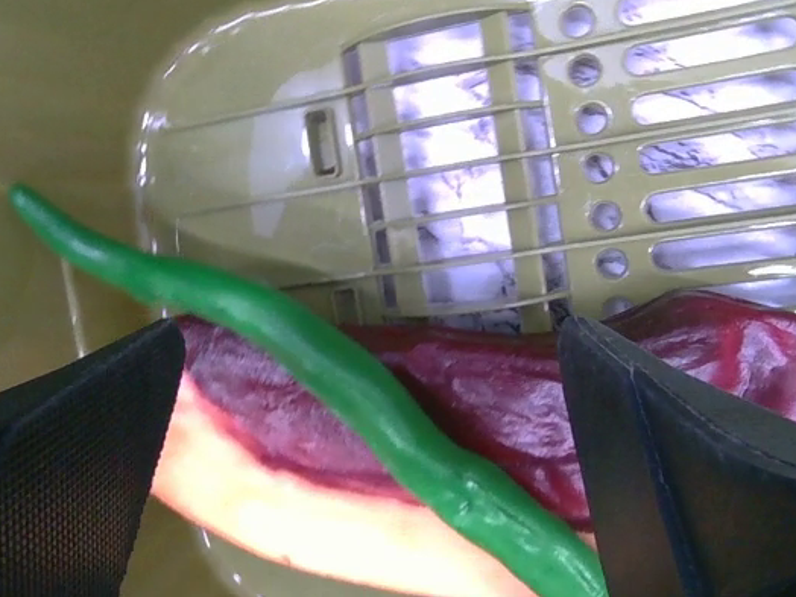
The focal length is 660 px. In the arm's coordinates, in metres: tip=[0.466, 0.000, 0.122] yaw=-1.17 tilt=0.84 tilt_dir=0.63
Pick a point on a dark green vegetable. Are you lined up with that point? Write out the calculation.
Dark green vegetable: at (461, 485)
Going straight down, the gripper lands at: (435, 287)
Error right in the image: about 0.017 m
Error up in the image: about -0.047 m
Image right, in the arm's axes = (cos(yaw), sin(yaw)) = (cos(-1.17), sin(-1.17)) = (0.390, -0.921)
Image up, in the arm's axes = (-sin(yaw), cos(yaw)) = (0.921, 0.390)
Move = error right * image right + error up * image up = 0.017 * (0.390, -0.921) + (-0.047) * (0.921, 0.390) = (-0.037, -0.034) m
New position = tip + move = (0.466, 0.000) + (-0.037, -0.034) = (0.429, -0.034) m
Length of the move = sqrt((-0.037)^2 + (-0.034)^2) = 0.050 m
Lined up (within 0.02 m)? 0.050 >= 0.02, so no
